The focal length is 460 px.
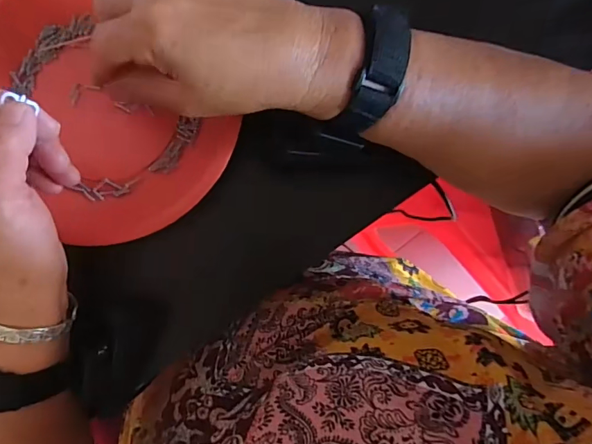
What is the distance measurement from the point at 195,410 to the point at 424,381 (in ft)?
0.494

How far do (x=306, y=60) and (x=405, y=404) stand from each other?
173 millimetres

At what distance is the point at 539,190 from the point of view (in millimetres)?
287

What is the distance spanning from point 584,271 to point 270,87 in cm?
18.3

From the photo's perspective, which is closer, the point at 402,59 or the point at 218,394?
the point at 402,59

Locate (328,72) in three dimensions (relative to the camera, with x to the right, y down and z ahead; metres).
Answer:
(0.015, -0.077, 0.241)

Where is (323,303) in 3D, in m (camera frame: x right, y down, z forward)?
(0.017, 0.057, 0.330)

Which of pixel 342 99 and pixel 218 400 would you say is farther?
pixel 218 400

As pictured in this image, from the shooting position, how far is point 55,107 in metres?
0.307

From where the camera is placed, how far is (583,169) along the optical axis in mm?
275

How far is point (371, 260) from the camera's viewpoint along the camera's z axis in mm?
451

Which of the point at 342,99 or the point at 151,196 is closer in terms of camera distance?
the point at 342,99

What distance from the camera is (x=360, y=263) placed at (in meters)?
0.443

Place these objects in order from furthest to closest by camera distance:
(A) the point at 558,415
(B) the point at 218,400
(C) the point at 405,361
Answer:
(B) the point at 218,400
(C) the point at 405,361
(A) the point at 558,415

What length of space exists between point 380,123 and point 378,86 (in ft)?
0.079

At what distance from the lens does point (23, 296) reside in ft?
0.687

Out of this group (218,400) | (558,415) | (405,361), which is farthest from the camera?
(218,400)

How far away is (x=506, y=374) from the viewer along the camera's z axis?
222mm

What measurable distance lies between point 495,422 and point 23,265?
224 millimetres

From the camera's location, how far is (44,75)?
308mm

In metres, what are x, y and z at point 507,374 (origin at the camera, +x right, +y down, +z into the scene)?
(0.092, 0.068, 0.223)

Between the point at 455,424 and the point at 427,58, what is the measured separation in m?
0.181

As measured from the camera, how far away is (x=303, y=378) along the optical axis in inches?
10.26
